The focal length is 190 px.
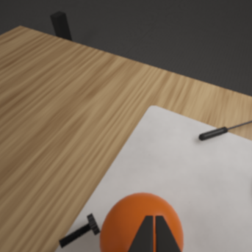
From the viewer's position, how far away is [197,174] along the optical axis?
0.725ft

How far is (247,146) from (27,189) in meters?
0.273

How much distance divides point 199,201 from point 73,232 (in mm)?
129

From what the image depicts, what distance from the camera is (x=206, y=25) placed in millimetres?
1950

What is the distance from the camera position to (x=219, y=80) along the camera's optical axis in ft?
4.483

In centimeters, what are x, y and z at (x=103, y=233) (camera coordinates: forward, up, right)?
(14.3, -7.8, -1.5)

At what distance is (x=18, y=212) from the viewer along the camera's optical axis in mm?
209

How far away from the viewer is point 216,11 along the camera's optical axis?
218.9cm

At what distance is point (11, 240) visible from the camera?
194 millimetres

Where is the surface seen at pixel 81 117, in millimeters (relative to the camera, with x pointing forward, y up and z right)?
(287, 11, -62)

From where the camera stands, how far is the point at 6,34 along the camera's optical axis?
445 millimetres

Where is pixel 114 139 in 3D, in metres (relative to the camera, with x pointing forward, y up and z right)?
(0.261, -0.018, -0.013)

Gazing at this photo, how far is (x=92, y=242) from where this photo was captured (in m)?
0.185

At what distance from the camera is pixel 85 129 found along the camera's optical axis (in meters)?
0.273
